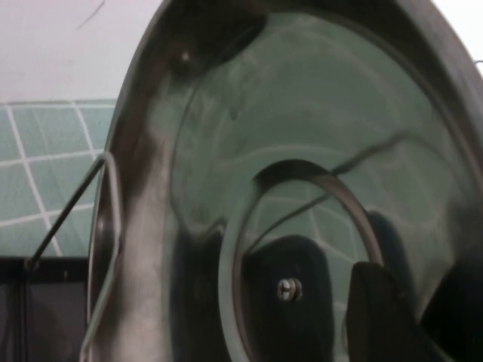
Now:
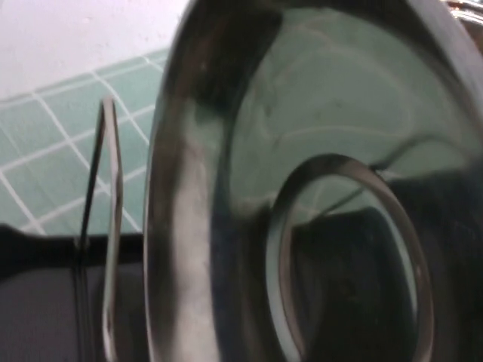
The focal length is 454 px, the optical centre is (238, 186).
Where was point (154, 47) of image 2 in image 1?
hidden
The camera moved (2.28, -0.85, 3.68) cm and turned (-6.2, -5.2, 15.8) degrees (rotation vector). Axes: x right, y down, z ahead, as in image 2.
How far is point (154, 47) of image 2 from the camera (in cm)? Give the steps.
In image 1: hidden, so can't triangulate
Depth by eye ≈ 42.3 cm
